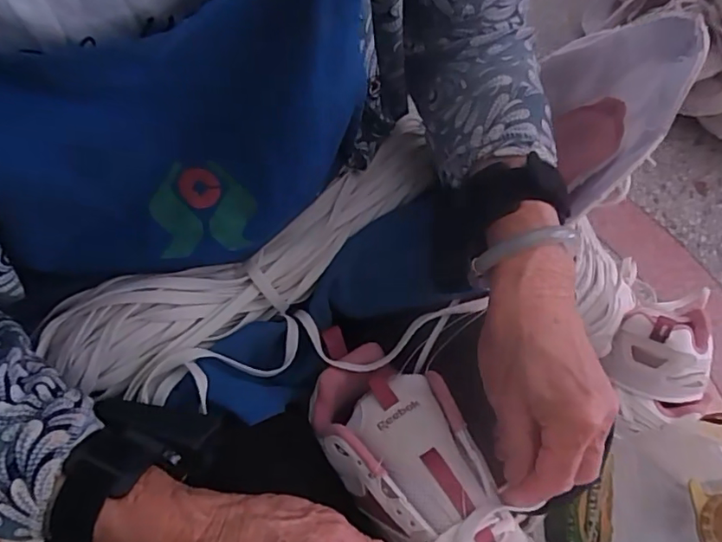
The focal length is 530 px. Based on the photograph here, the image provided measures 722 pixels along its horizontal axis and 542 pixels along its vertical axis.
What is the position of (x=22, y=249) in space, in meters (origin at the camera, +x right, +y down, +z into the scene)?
(-0.201, -0.013, 0.316)

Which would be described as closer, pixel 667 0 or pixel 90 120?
pixel 90 120

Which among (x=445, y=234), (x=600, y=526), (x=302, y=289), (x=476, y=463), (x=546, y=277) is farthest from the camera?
(x=600, y=526)

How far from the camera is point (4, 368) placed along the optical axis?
0.270 metres

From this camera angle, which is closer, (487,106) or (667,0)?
(487,106)

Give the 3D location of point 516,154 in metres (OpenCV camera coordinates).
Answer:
(0.091, -0.068, 0.312)

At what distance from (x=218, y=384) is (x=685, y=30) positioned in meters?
0.378

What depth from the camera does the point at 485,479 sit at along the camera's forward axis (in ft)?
1.042

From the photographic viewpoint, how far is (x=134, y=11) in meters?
0.226

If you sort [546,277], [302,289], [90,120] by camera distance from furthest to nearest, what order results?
[302,289], [546,277], [90,120]

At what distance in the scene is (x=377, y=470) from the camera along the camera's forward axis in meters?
0.310

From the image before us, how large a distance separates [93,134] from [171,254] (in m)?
0.094

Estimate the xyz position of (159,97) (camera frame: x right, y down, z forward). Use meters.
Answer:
(-0.100, -0.086, 0.263)

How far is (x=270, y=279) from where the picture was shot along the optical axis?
37.8 centimetres

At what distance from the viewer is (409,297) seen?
0.422 meters

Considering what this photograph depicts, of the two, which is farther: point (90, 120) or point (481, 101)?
point (481, 101)

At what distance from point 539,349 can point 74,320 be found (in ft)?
0.952

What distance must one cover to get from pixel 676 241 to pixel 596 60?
62.4 centimetres

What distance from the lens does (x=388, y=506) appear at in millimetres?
309

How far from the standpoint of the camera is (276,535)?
24.8 cm

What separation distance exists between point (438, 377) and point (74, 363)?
23.5 cm

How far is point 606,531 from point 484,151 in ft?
1.331

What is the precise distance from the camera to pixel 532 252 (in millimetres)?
288
